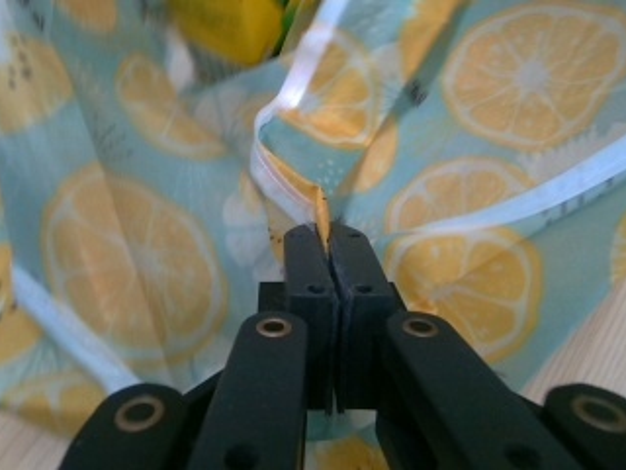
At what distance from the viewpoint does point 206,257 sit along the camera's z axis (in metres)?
0.143

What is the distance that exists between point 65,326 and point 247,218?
6.6 centimetres

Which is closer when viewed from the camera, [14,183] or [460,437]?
[460,437]

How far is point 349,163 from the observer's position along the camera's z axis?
139 mm

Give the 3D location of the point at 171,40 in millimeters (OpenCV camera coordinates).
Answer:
(-58, -80, 169)

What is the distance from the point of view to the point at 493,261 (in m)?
0.133

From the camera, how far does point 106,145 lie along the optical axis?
6.01 inches

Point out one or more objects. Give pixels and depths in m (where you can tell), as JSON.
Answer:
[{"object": "cloth", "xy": [128, 265]}, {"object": "box", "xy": [223, 26], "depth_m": 0.151}]

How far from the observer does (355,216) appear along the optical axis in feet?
0.468

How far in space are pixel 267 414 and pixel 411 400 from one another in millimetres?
22

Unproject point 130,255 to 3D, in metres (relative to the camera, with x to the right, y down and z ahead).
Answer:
(-0.063, 0.007, 0.141)

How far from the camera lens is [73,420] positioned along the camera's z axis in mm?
118

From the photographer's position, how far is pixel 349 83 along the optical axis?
0.443 feet

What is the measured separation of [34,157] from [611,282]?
0.191m

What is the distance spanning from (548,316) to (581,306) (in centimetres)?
1.2

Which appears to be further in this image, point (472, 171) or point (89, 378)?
point (472, 171)

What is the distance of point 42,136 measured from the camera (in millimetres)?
138
